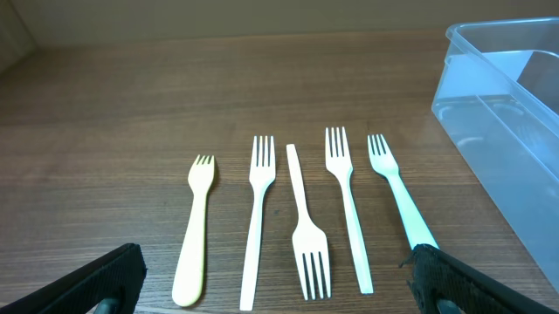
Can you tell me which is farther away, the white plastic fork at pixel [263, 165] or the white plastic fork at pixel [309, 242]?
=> The white plastic fork at pixel [263, 165]
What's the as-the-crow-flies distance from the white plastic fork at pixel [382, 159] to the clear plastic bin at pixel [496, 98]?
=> Around 4.4 inches
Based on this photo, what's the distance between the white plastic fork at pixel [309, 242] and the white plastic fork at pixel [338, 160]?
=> Around 4.1 inches
